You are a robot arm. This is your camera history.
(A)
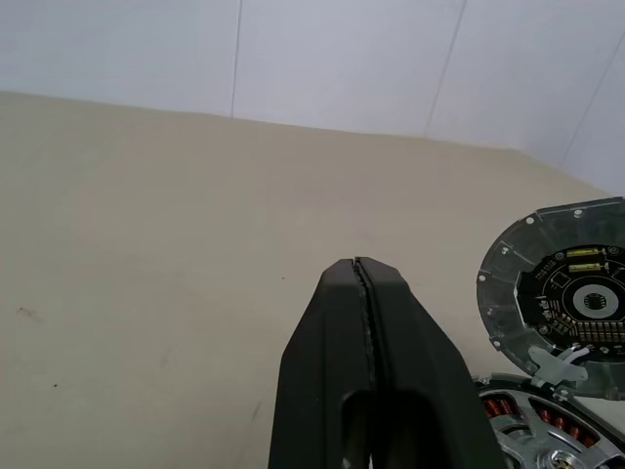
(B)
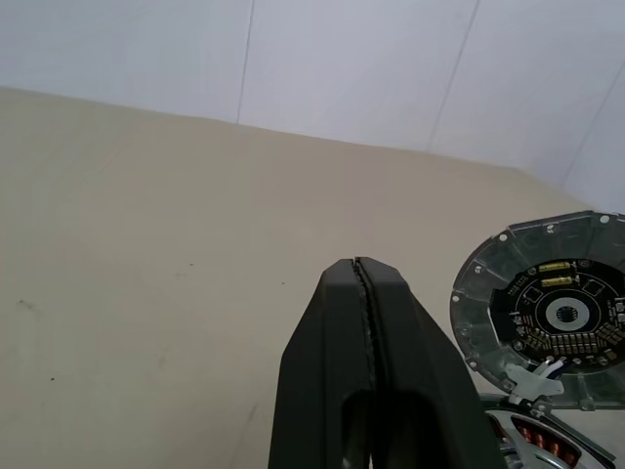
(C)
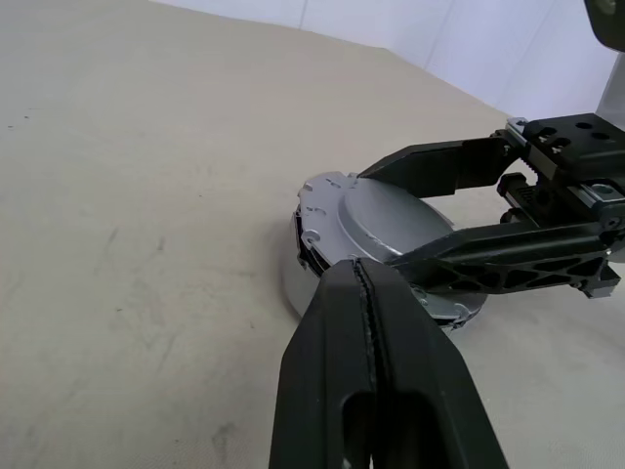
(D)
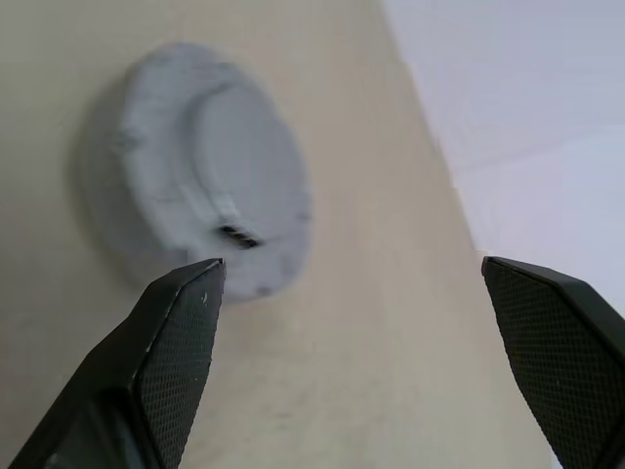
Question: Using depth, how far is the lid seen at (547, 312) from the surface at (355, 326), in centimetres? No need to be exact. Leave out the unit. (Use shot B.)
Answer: 12

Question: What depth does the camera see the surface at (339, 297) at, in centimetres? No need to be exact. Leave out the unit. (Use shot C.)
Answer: 7

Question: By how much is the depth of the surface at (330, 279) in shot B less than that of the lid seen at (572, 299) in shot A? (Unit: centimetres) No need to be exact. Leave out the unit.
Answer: 8

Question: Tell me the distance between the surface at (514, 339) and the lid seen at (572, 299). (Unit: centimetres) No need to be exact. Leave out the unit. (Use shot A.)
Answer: 3

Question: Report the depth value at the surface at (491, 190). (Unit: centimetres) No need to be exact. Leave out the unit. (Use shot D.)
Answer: 68

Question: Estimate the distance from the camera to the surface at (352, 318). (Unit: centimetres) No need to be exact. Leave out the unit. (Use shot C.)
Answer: 7

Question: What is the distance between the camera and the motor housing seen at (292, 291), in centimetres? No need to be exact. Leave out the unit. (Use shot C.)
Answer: 16

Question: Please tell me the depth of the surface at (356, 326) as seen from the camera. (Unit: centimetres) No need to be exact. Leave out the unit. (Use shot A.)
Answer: 7

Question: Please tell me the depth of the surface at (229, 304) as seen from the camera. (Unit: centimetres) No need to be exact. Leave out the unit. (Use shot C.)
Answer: 16

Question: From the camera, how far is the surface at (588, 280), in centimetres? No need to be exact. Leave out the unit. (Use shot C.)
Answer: 14

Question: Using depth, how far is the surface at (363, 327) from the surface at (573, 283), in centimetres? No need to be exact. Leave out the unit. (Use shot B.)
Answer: 11

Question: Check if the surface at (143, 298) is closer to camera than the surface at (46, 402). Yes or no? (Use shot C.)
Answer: No

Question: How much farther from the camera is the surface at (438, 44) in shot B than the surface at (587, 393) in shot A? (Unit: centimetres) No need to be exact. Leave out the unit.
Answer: 50

